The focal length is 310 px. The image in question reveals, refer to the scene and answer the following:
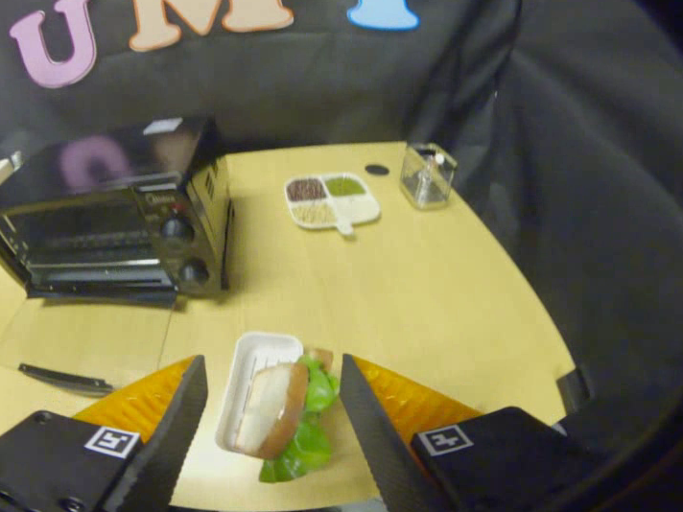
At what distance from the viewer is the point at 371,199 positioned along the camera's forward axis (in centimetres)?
57.1

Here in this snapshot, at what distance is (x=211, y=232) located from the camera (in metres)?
0.34

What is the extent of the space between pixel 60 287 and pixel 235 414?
33.3 centimetres

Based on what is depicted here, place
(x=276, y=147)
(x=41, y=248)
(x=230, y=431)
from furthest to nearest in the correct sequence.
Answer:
(x=276, y=147)
(x=41, y=248)
(x=230, y=431)

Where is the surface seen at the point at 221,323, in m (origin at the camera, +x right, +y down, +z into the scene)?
(-0.151, 0.102, 0.374)

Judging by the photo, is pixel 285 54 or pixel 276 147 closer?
pixel 285 54

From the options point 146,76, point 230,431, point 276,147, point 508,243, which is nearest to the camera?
point 230,431

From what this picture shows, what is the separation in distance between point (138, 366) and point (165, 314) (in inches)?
3.75

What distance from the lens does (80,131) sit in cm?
53.5

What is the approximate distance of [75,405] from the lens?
0.800 ft

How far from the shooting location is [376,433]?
0.305ft

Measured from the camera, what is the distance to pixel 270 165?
2.228ft

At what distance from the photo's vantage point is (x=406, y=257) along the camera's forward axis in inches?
18.71

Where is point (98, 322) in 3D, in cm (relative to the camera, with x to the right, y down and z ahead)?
(-33.9, 11.9, 34.1)

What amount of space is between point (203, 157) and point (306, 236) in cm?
22.4

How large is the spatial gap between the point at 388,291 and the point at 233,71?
0.60 meters

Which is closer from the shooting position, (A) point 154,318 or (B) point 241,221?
(A) point 154,318

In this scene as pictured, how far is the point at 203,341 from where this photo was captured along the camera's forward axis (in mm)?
351

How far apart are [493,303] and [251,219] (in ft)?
1.39

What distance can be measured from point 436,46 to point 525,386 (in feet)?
2.60

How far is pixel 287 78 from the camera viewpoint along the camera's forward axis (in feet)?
1.92

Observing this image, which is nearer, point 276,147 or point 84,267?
point 84,267

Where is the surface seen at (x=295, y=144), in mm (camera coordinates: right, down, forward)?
(-105, -318, 729)
